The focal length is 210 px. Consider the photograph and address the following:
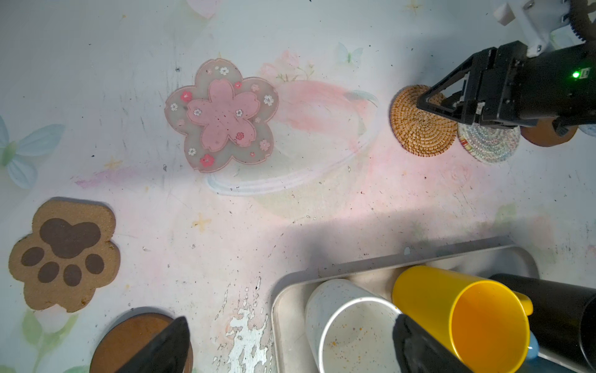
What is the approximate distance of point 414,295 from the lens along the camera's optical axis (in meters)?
0.236

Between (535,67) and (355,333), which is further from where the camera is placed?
(355,333)

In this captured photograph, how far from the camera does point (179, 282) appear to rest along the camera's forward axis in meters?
0.263

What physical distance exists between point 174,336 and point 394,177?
1.013 feet

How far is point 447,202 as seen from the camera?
1.018 ft

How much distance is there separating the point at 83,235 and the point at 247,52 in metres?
0.314

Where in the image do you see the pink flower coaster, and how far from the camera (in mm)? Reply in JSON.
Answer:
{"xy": [222, 115], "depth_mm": 293}

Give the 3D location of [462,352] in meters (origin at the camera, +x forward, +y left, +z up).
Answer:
(0.219, -0.179, -0.152)

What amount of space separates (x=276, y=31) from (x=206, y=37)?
4.06 inches

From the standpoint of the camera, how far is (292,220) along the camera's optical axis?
28.5 cm

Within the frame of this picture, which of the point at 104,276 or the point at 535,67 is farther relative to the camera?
the point at 104,276

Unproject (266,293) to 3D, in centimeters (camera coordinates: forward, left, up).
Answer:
(27.2, 3.3, -11.6)

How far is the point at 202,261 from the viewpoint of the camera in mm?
269

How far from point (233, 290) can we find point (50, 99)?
33.7cm

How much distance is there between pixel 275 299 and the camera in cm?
26.2

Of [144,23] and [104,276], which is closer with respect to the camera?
[104,276]

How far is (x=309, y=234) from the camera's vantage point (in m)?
0.285

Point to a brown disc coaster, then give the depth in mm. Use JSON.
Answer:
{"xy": [129, 339], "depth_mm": 247}

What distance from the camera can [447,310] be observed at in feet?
0.626
